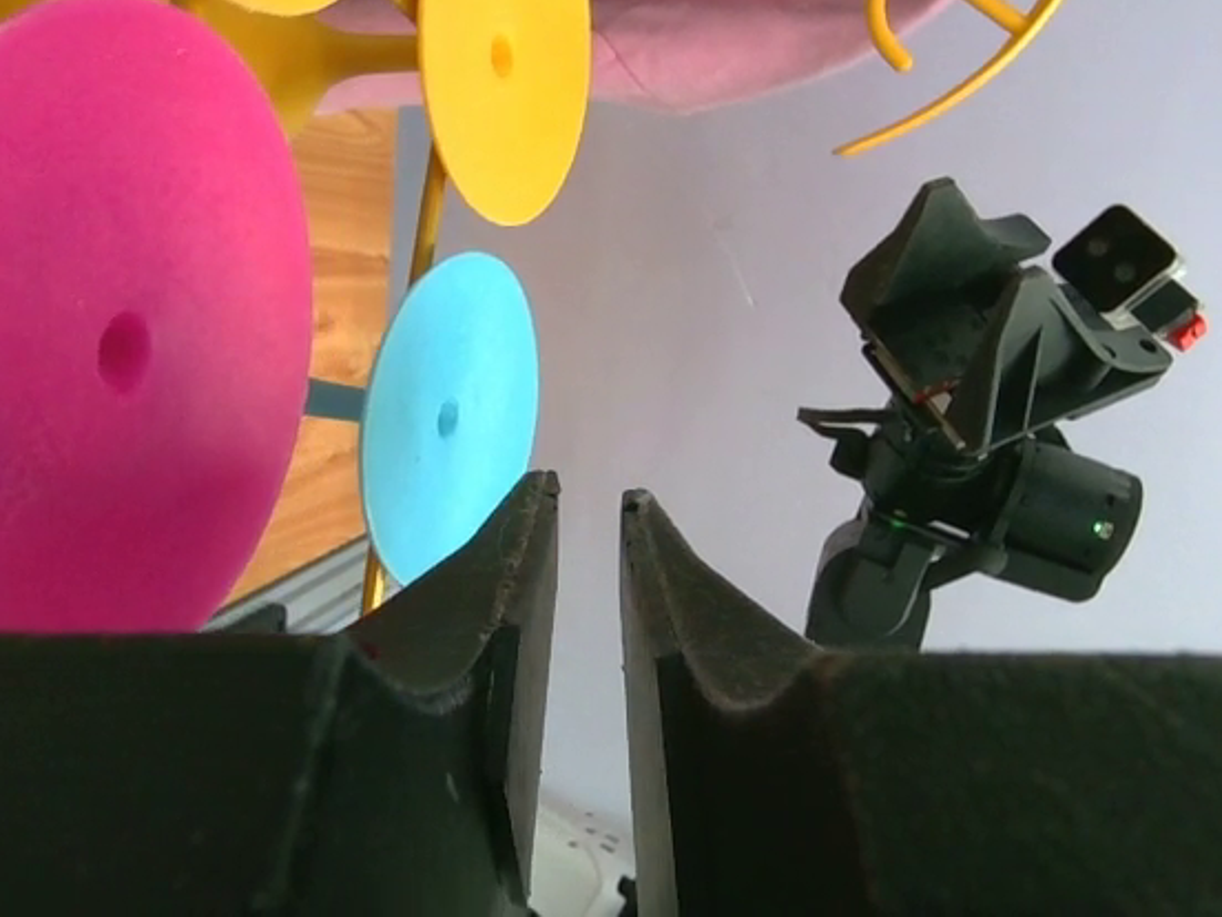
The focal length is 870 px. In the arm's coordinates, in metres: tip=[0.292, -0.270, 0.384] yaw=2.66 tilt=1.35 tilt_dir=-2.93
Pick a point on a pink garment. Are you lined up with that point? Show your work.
Pink garment: at (731, 14)
Going straight down, the gripper lands at: (363, 474)
Gap right in the image ≈ 0.212 m
Gap up in the image ≈ 0.124 m
Image right, in the arm's axes = (cos(yaw), sin(yaw)) = (cos(2.66), sin(2.66)) = (-0.886, 0.463)
Image up, in the arm's axes = (-sin(yaw), cos(yaw)) = (-0.463, -0.886)
Move = gap right × image right + gap up × image up = 0.212 × (-0.886, 0.463) + 0.124 × (-0.463, -0.886) = (-0.245, -0.012) m
New position = tip + move = (0.292, -0.270) + (-0.245, -0.012) = (0.047, -0.282) m
Distance to move = √((-0.245)² + (-0.012)²) = 0.245 m
Lined up (within 0.02 m)? 0.245 ≥ 0.02, so no
